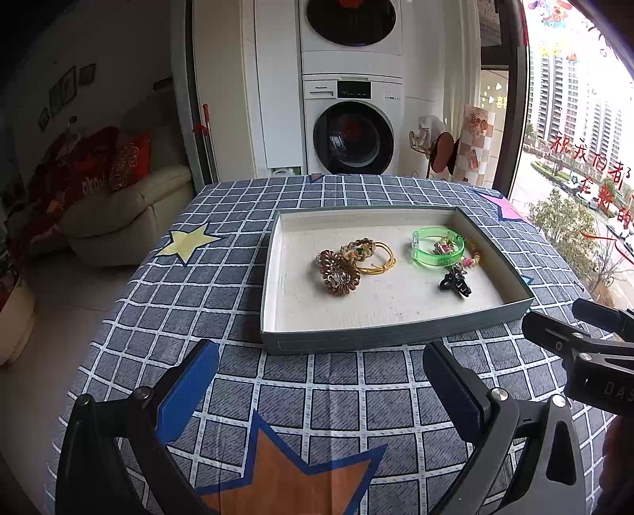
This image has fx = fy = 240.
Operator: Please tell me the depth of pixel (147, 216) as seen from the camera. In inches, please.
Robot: It's about 34.9 inches away.
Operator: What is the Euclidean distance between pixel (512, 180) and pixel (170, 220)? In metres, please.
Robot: Around 1.802 metres.
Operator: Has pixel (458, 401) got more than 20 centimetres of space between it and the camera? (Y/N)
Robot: N
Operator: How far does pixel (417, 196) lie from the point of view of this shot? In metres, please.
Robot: It's roughly 0.458 metres from the lens.
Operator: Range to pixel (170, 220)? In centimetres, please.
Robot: It's roughly 105.5 centimetres from the lens.
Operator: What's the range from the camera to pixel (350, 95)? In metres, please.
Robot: It's 1.134 metres away.
